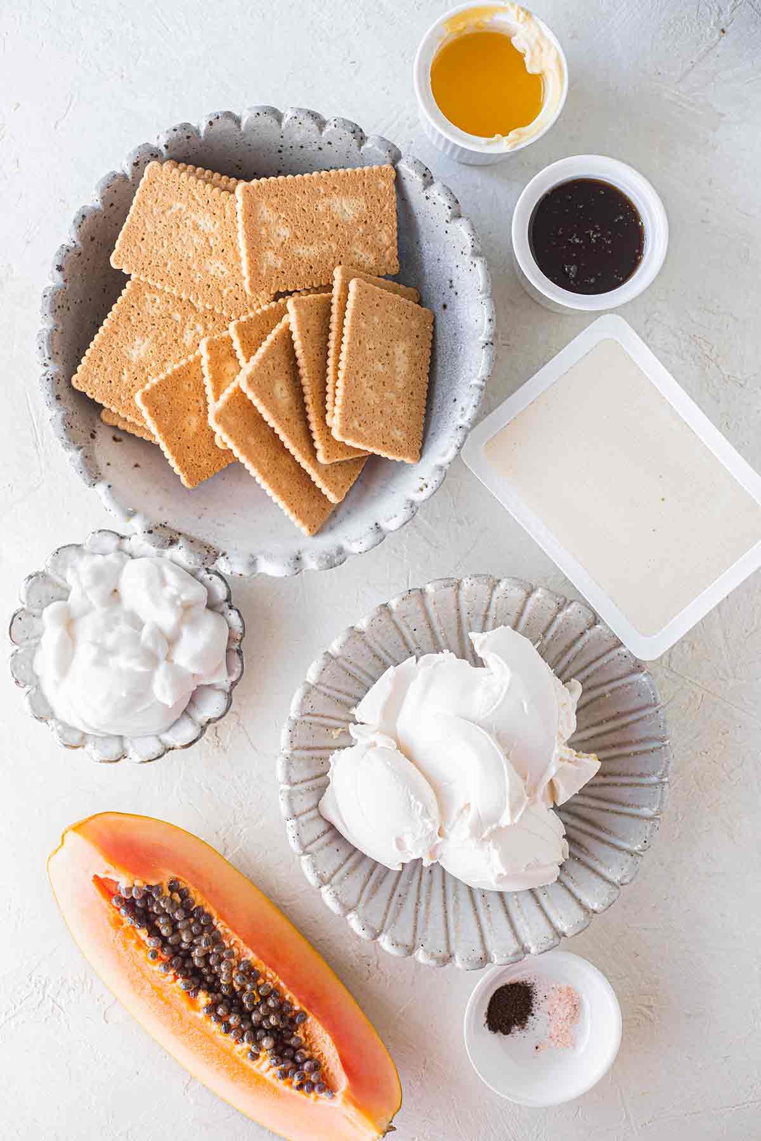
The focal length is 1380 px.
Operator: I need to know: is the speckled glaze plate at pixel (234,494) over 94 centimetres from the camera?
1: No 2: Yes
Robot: 1
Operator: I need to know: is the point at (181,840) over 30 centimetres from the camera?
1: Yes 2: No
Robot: 1
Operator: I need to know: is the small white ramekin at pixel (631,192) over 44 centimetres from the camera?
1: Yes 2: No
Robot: 1
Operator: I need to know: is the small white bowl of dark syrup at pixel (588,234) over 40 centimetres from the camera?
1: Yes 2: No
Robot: 1
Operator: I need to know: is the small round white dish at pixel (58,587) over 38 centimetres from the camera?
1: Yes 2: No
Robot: 1
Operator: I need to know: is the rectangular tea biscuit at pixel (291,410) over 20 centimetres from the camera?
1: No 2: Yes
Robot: 2
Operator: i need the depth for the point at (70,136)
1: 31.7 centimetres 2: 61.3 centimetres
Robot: 2
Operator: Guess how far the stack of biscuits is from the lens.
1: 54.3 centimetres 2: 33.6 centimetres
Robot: 1
